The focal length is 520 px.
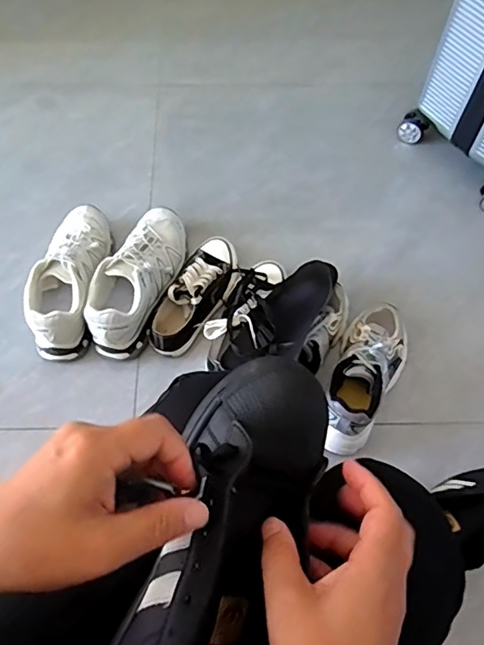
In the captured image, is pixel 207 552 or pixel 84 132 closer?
pixel 207 552

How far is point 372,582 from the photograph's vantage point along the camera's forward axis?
0.870 ft

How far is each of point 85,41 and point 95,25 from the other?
9.9 centimetres

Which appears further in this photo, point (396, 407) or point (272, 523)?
point (396, 407)

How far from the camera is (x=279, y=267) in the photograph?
96.9 centimetres

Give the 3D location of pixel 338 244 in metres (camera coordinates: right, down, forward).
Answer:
(0.193, -0.157, 1.055)

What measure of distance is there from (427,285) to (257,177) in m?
0.42

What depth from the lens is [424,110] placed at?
1.08 m

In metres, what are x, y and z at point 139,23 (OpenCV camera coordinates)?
(-0.318, -0.932, 1.640)

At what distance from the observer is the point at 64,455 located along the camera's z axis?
25.4 centimetres

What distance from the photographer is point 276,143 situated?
46.49 inches

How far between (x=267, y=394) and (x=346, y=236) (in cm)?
80.0

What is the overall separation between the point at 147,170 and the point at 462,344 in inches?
29.08

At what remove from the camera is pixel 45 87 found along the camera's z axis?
1.37 m

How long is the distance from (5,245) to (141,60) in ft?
2.23

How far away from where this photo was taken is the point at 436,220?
110.6cm

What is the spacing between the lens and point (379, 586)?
0.27 m

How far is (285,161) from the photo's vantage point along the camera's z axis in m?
1.16

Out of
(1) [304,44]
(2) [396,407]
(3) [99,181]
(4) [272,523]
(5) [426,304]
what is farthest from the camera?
(1) [304,44]

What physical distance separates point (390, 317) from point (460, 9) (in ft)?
1.79

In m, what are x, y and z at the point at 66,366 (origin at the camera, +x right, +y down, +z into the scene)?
(-0.306, 0.077, 0.909)

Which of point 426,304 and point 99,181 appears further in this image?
point 99,181

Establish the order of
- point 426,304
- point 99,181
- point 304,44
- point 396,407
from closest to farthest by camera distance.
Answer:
point 396,407, point 426,304, point 99,181, point 304,44
